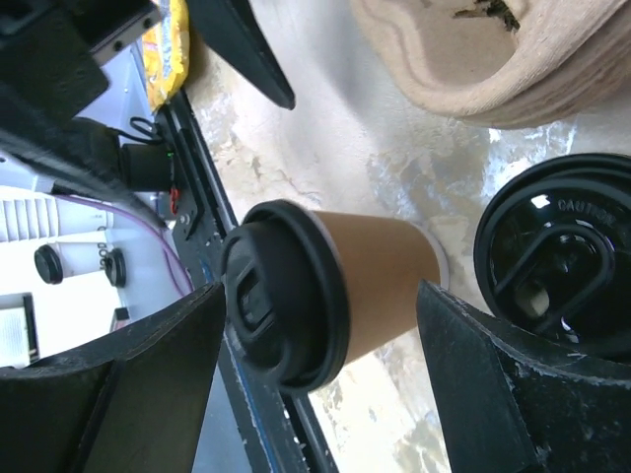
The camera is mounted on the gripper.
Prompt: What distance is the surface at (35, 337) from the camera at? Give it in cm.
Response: Approx. 216.9 centimeters.

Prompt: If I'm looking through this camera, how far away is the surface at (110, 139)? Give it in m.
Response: Approx. 0.458 meters.

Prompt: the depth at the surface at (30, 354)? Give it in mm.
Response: Approx. 2178 millimeters.

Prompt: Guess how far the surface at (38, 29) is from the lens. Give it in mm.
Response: Approx. 157 millimeters.

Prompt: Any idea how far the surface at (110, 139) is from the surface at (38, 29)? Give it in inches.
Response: Approx. 13.1 inches.

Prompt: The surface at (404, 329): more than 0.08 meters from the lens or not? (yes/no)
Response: Yes.

